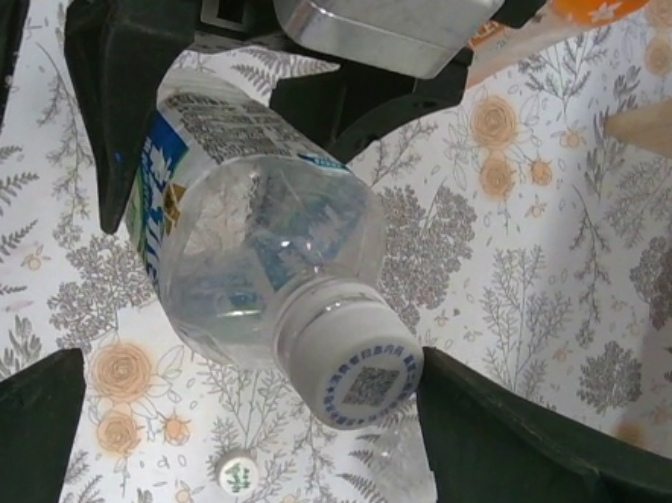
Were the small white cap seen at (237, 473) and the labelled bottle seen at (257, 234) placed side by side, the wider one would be the labelled bottle.
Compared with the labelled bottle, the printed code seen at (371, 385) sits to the right in the photo.
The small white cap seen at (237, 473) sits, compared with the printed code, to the left in the photo.
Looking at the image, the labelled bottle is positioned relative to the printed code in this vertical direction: up.
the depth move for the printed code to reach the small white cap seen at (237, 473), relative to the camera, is farther
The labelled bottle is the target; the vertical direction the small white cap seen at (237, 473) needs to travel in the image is up.
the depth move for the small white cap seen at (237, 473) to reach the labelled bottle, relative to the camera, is closer
